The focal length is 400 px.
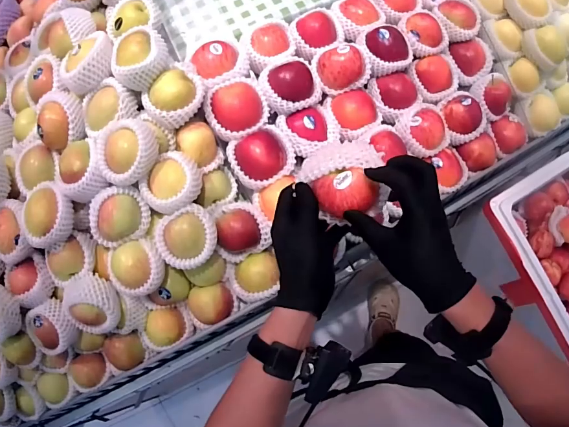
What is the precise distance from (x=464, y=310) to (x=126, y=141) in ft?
1.506

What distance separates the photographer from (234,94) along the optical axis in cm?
56.2

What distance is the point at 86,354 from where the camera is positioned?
0.584 m

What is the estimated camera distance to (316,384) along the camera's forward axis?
0.409 meters

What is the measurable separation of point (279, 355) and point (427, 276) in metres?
0.170

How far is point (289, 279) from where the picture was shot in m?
0.419

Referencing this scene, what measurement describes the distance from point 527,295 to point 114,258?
2.501 ft

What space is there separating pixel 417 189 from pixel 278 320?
0.631ft

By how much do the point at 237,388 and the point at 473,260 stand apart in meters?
0.668

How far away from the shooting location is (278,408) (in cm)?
39.6

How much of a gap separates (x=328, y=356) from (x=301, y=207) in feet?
0.529

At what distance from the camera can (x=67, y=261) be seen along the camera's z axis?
0.526 m

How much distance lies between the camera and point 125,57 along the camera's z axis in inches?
19.30

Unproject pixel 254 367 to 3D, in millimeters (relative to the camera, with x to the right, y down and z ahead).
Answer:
(-37, 159, 397)

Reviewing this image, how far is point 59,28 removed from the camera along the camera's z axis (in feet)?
1.692

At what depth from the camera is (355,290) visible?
1.454m

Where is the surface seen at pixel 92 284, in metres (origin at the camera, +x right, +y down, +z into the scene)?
(-0.282, 0.100, 0.524)

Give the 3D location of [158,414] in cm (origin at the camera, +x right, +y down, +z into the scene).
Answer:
(-60.4, 86.4, 155.5)
